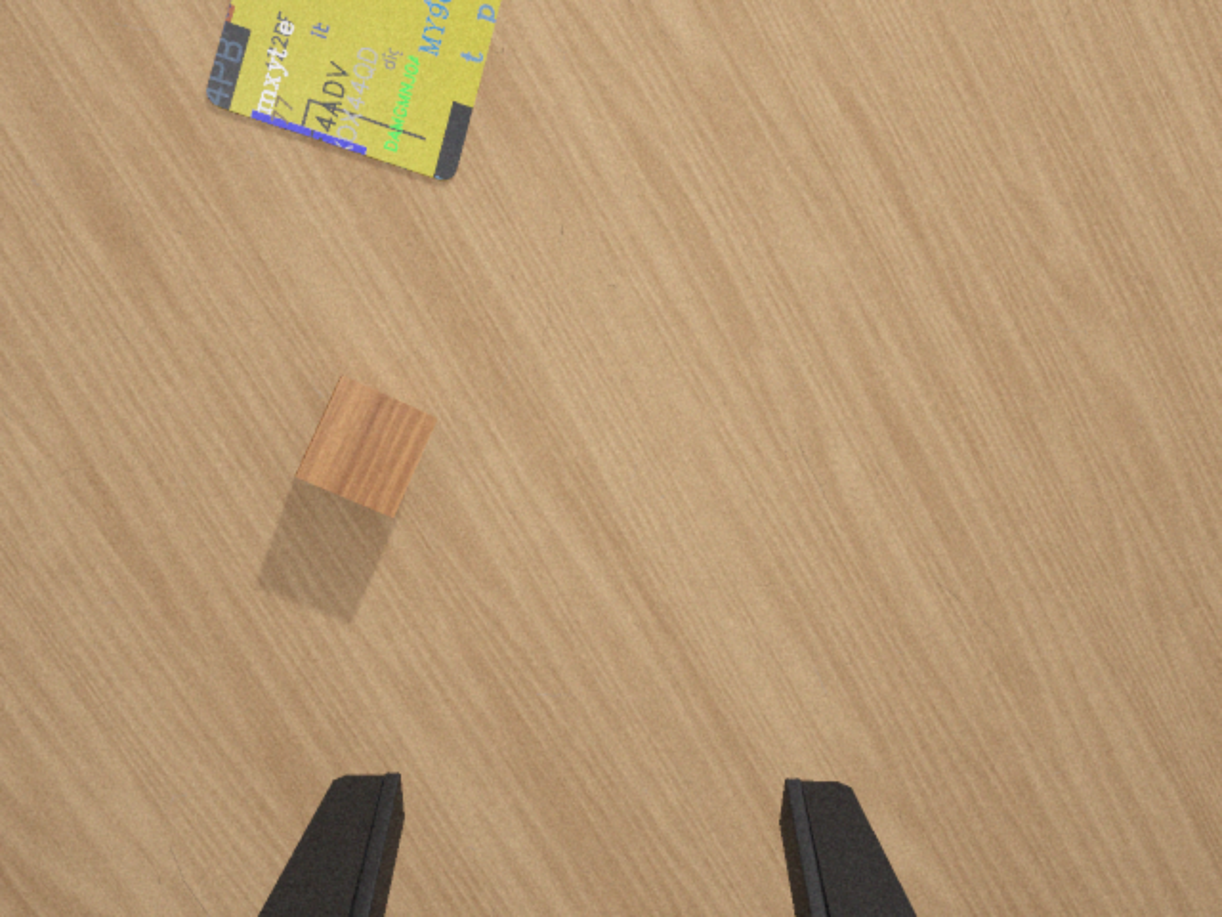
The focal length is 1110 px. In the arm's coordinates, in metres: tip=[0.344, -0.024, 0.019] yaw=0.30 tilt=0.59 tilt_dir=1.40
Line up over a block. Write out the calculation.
Block: pixel (365, 446)
Spot straight below the gripper: (448, 647)
Error right in the image ≈ -0.020 m
Error up in the image ≈ 0.045 m
Image right, in the arm's axes = (cos(yaw), sin(yaw)) = (cos(0.30), sin(0.30)) = (0.955, 0.296)
Image up, in the arm's axes = (-sin(yaw), cos(yaw)) = (-0.296, 0.955)
Move = error right × image right + error up × image up = -0.020 × (0.955, 0.296) + 0.045 × (-0.296, 0.955) = (-0.032, 0.037) m
New position = tip + move = (0.344, -0.024) + (-0.032, 0.037) = (0.312, 0.013) m
Length of the move = √((-0.032)² + 0.037²) = 0.049 m
Lined up already (within 0.02 m)? 0.049 ≥ 0.02, so no
